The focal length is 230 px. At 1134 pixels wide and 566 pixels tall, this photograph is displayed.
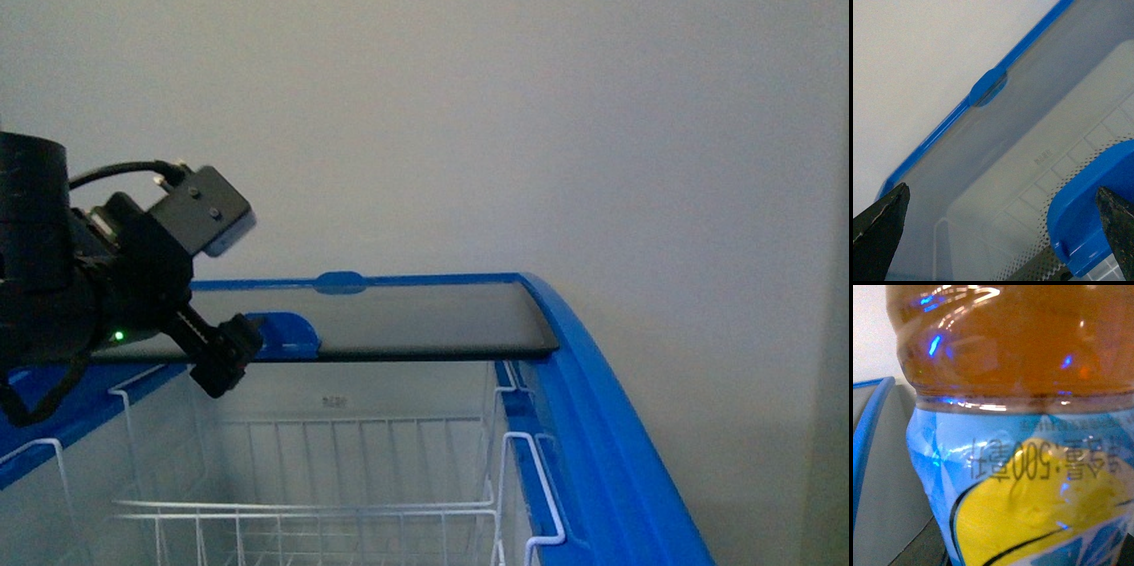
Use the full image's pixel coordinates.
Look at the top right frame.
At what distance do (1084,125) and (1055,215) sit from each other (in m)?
0.34

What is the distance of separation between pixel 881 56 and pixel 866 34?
0.118 feet

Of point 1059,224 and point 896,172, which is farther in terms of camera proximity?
point 896,172

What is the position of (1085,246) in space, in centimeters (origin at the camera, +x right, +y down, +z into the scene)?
(4.4, 5.1, 11.3)

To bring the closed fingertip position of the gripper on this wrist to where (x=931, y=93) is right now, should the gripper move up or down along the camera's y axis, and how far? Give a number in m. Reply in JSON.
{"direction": "up", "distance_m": 0.104}

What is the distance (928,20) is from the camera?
35.8cm

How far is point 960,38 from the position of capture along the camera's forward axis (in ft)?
1.25

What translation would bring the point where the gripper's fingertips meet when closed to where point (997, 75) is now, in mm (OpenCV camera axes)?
(2, -120, 250)

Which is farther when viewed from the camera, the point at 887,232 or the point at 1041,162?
the point at 1041,162

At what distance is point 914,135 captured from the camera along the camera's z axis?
0.42 m

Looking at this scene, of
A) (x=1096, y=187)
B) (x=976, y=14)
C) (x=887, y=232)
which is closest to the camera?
(x=887, y=232)

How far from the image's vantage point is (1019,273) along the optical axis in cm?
13.3

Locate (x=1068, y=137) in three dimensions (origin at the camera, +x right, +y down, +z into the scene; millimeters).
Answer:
(131, -6, 418)

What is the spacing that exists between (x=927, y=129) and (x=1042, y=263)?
343 millimetres

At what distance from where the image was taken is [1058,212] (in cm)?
10.3

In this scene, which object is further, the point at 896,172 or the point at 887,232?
the point at 896,172

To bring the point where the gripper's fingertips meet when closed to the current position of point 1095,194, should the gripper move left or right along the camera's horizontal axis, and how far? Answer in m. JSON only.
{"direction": "right", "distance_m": 0.040}

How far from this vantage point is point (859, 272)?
0.06m

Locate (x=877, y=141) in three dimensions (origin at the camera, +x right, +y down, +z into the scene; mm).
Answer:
(-211, 3, 411)

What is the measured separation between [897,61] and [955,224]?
28.3 cm

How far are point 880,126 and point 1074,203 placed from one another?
385 millimetres

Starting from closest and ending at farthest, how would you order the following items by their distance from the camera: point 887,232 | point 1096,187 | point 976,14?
point 887,232 < point 1096,187 < point 976,14

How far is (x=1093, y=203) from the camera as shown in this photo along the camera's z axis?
0.340ft

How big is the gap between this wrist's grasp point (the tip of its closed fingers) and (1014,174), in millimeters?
324

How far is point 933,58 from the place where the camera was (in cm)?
38.1

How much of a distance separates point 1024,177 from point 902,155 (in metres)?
0.23

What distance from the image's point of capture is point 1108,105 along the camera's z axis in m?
0.41
